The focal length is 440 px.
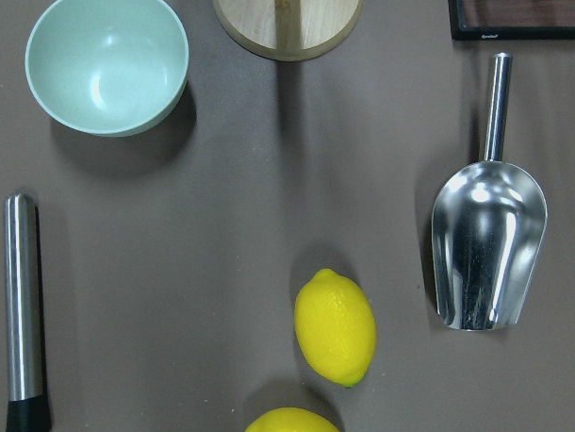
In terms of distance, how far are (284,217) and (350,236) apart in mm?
63

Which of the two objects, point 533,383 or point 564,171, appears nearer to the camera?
point 533,383

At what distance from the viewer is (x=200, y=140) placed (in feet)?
1.342

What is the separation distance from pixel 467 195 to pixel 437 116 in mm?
91

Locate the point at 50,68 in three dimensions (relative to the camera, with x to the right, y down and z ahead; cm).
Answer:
(-20.5, -12.8, 37.4)

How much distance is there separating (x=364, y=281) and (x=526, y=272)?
137mm

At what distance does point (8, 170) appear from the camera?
0.398 metres

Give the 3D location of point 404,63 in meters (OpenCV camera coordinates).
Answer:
(0.115, -0.149, 0.428)

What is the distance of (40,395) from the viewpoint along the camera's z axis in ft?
1.171

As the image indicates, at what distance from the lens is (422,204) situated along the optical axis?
1.336ft

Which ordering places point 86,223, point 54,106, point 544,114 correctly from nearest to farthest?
point 54,106
point 86,223
point 544,114

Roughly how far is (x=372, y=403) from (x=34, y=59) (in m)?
0.409

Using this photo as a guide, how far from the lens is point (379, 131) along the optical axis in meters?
0.417

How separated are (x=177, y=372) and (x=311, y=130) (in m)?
0.249

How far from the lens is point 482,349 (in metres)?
0.389

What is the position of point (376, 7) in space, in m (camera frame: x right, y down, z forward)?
(0.089, -0.209, 0.437)

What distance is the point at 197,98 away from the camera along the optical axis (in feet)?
1.363

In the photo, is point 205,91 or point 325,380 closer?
point 325,380

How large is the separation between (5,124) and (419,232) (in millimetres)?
400

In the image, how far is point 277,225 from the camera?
1.310ft

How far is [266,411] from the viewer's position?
1.226ft

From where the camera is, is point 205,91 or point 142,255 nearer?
point 142,255

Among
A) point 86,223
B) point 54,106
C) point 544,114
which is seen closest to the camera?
point 54,106
